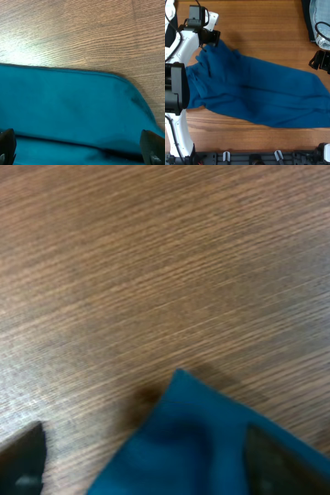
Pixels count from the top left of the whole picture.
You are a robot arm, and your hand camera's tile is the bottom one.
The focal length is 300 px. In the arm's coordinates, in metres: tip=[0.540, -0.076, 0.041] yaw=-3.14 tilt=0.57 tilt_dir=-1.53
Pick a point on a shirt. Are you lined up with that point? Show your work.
Shirt: pixel (184, 431)
Going straight down, the gripper lands at: (147, 413)
Offset right in the image ≈ 0.017 m
Offset up in the image ≈ -0.007 m
Image right, in the arm's axes = (cos(yaw), sin(yaw)) = (cos(-3.14), sin(-3.14)) = (-1.000, -0.002)
Image up, in the arm's axes = (-sin(yaw), cos(yaw)) = (0.002, -1.000)
Move = offset right · image right + offset up · image up = 0.017 · (-1.000, -0.002) + (-0.007) · (0.002, -1.000) = (-0.017, 0.007) m
Target = tip + move = (0.540, -0.076) + (-0.017, 0.007) = (0.523, -0.069) m
Length of the move = √((-0.017)² + 0.007²) = 0.018 m
Lined up (within 0.02 m)? 0.018 < 0.02, so yes
